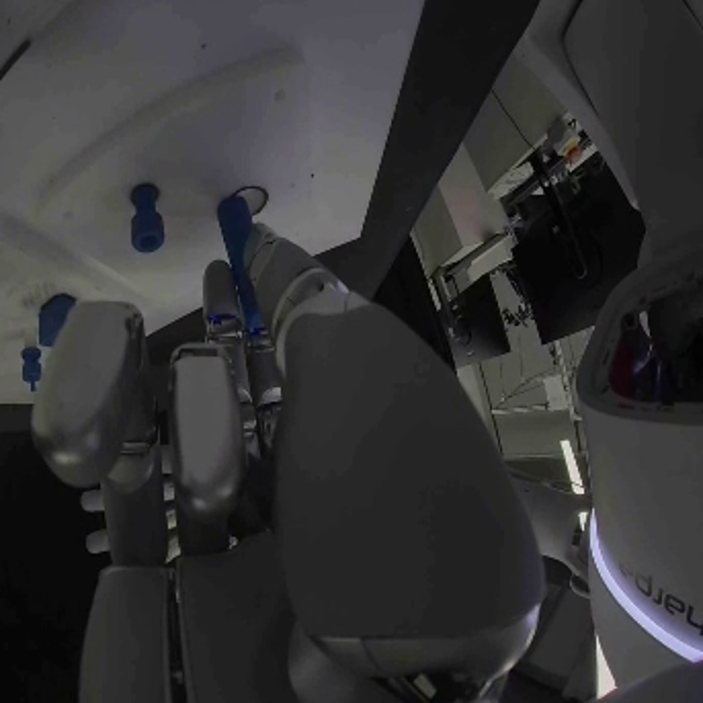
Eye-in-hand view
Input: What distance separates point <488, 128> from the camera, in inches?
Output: 31.6
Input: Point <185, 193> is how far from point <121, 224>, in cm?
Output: 3.2
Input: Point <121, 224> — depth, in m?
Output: 0.090
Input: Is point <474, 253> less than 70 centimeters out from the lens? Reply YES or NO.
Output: NO.
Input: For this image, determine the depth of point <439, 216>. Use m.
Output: 1.402
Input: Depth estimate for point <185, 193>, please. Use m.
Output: 0.099
